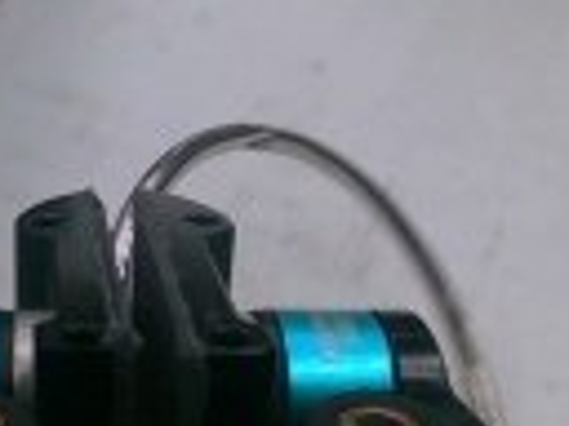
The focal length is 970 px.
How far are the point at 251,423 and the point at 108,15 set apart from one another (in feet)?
0.61

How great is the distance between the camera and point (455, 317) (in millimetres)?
195

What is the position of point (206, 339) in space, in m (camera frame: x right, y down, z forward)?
(-0.007, 0.011, 0.082)

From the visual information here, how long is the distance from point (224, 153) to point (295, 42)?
1.72 inches

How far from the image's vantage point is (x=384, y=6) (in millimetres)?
261

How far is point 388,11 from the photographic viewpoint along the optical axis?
0.851 ft

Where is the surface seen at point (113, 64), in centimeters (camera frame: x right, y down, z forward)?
(-4.2, -3.6, 23.5)

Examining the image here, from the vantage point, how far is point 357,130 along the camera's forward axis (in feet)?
0.75

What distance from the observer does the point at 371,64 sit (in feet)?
0.80

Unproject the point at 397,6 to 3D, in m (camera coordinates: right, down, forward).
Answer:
(0.026, -0.052, 0.262)

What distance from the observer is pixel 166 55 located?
9.44 inches

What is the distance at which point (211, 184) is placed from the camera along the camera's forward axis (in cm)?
21.2

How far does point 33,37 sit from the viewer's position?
240mm

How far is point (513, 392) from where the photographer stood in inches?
7.30
